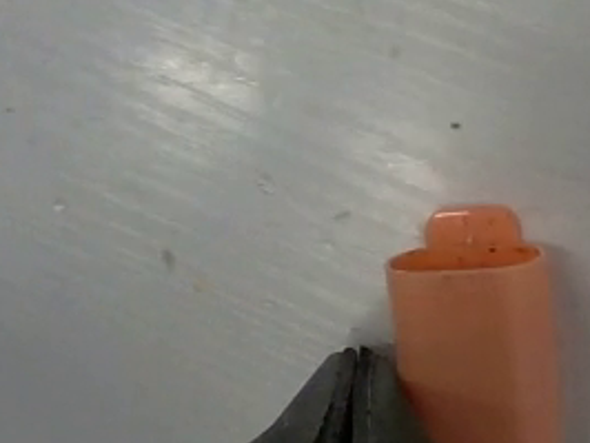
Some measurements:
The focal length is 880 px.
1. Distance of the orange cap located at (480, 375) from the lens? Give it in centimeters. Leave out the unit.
12.8
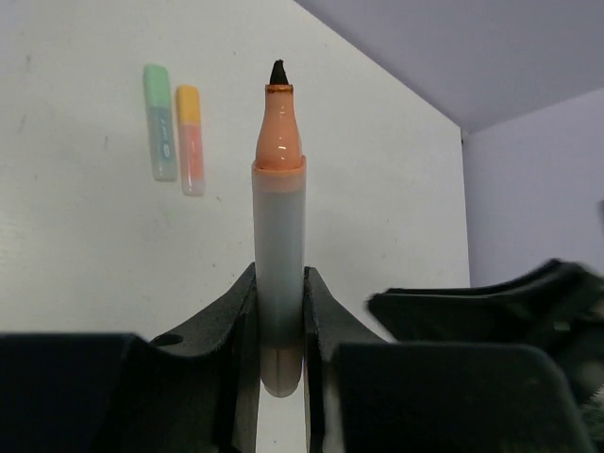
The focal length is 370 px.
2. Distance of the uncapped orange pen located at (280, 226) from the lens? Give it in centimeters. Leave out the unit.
9.9
